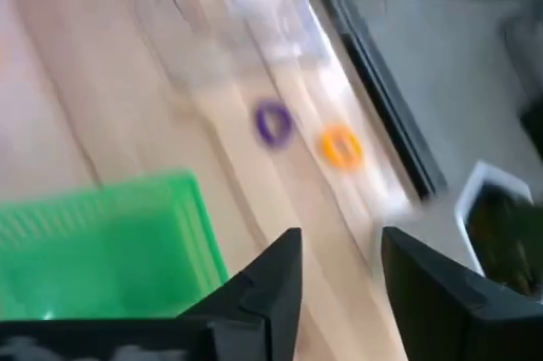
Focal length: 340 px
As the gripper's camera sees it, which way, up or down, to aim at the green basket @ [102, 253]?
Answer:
Down
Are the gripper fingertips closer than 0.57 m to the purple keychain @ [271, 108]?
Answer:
Yes
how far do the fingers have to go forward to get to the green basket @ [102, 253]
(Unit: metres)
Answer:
0.143 m
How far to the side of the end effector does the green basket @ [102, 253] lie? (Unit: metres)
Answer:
Left by 0.183 m
